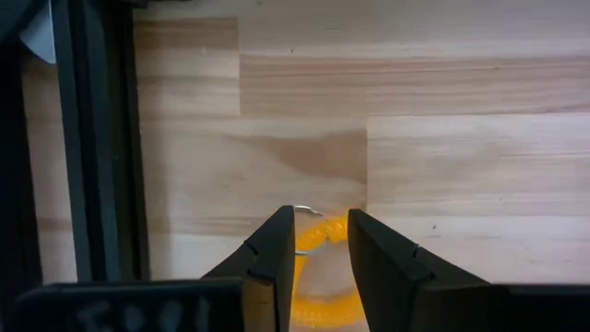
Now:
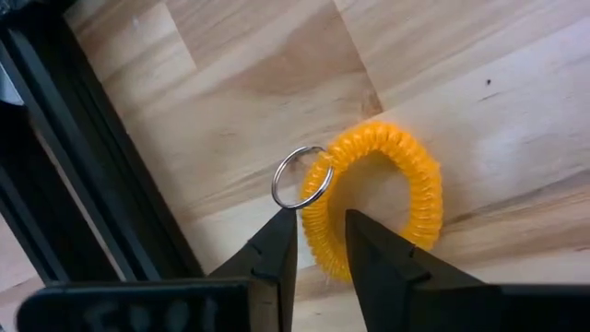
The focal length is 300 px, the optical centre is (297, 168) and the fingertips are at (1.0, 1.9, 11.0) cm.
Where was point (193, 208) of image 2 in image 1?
[172, 223]
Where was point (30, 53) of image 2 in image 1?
[93, 27]
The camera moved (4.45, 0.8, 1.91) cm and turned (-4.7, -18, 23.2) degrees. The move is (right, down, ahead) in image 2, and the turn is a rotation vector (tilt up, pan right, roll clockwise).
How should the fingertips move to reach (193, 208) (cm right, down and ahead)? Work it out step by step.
In image 1: (172, 223)
Lens distortion: small
Without the rotation = (172, 223) rotated by (4.7, 18, -23.2) degrees = (295, 219)
Shift in x = 295 − 193 = 102 px
Pixels from centre = 295 − 297 = -2 px
Depth = (focal length × move right − pixels from centre × move ahead) / shift = (300 × 4.45 − (-2) × 1.91) / 102 = (1335 − (-3.82)) / 102 = 1338.82 / 102 = 13.1 cm
Right of the camera = (x − centre x) × depth / focal length = (193 − 297) × 13.1 / 300 = -4.5 cm
Down from the camera = (y − centre y) × depth / focal length = (208 − 168) × 13.1 / 300 = 1.7 cm
Offset = (right, down, depth) − fingertips = (-4.5, 1.7, 13.1) − (1.0, 1.9, 11.0) = (-5.5, -0.2, 2.1) cm
If I closed now, would that point be between the fingertips? no
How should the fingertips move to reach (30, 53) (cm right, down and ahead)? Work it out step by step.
In image 1: (93, 27)
Lens distortion: small
Without the rotation = (93, 27) rotated by (4.7, 18, -23.2) degrees = (168, 86)
Shift in x = 168 − 30 = 138 px
Pixels from centre = 168 − 297 = -129 px
Depth = (focal length × move right − pixels from centre × move ahead) / shift = (300 × 4.45 − (-129) × 1.91) / 138 = (1335 − (-246.39)) / 138 = 1581.39 / 138 = 11.5 cm
Right of the camera ≈ -10.4 cm
Down from the camera ≈ -4.5 cm
Offset = (right, down, depth) − fingertips = (-10.4, -4.5, 11.5) − (1.0, 1.9, 11.0) = (-11.4, -6.4, 0.5) cm
If I closed now, would that point be between the fingertips? no
